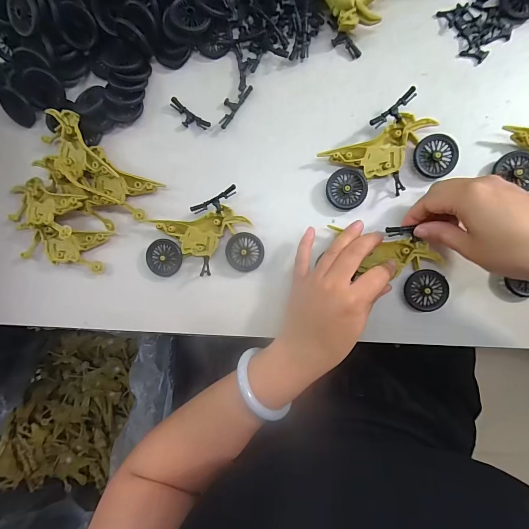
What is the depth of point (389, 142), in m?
0.278
